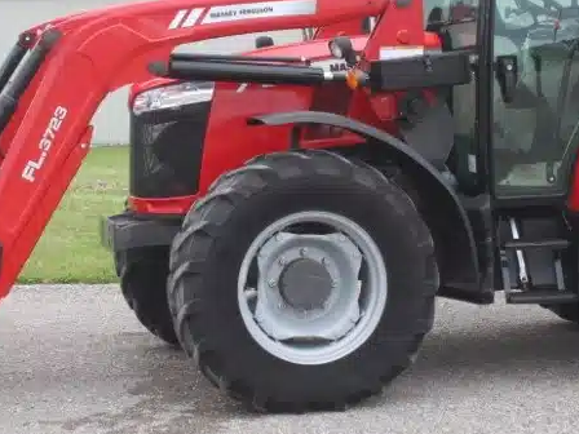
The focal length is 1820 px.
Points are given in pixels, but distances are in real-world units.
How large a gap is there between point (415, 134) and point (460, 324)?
5.94ft

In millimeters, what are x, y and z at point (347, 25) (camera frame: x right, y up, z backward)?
(246, 822, -7780)

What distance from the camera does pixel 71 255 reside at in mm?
12120

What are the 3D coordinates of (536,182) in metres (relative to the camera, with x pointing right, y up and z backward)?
(1.07, 0.15, -7.79)

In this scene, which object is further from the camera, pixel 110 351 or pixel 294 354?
pixel 110 351

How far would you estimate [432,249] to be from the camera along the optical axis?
7198 millimetres

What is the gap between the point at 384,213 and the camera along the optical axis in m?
7.10

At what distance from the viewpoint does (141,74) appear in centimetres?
740

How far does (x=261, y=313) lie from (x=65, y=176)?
94cm

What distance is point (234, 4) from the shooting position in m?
7.47

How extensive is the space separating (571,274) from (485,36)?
43.6 inches

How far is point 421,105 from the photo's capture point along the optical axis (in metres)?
7.78

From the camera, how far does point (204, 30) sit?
7462 millimetres

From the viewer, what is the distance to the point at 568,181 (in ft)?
25.5

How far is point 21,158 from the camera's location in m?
7.12

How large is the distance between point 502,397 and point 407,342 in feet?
1.61

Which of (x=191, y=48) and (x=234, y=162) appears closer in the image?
(x=234, y=162)

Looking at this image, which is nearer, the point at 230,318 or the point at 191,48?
the point at 230,318

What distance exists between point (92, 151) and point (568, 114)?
1292 centimetres

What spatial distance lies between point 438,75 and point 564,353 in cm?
163

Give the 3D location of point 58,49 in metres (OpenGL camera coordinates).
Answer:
(-0.91, 0.66, -7.26)
